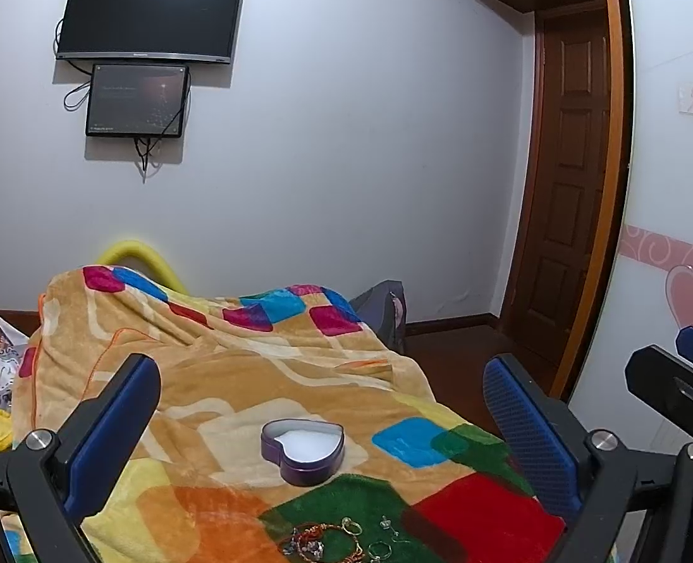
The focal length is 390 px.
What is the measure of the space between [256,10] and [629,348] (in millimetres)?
1867

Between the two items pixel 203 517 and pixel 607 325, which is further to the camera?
pixel 607 325

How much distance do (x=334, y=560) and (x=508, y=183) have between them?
2245 millimetres

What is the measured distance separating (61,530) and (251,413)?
1.571 feet

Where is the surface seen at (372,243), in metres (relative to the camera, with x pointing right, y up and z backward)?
(0.123, 0.179, -1.859)

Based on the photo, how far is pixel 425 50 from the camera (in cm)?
164.6

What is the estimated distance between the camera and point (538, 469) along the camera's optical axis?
80 mm

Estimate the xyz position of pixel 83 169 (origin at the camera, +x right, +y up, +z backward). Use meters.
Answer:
(-1.022, 0.417, -1.219)

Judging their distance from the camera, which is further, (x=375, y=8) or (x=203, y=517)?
(x=375, y=8)

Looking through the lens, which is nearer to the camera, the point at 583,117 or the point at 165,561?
the point at 165,561

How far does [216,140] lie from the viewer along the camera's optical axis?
4.634ft

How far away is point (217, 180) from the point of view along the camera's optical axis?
146.8cm

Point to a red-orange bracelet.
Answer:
(321, 541)

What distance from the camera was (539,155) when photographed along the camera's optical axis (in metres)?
1.95

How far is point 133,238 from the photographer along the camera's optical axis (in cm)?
139.7

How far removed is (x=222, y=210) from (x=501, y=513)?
146.0cm

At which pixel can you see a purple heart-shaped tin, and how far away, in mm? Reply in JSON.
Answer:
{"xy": [302, 450], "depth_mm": 420}

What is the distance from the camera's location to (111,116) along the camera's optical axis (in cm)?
114.3

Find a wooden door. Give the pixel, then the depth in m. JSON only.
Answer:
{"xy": [567, 193], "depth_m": 1.805}

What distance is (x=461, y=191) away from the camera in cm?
199.0

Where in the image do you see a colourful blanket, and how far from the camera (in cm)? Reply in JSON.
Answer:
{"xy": [220, 396], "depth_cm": 50.2}
